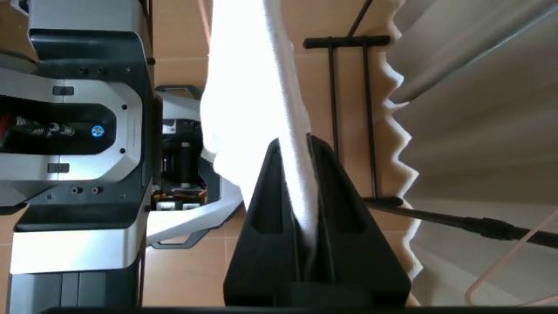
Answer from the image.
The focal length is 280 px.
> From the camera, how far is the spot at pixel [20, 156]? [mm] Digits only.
341
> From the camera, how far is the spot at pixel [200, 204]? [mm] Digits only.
1043
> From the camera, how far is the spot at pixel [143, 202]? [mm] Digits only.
391
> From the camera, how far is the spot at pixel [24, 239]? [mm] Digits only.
336
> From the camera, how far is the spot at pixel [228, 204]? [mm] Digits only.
993
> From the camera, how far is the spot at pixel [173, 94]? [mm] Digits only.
1055
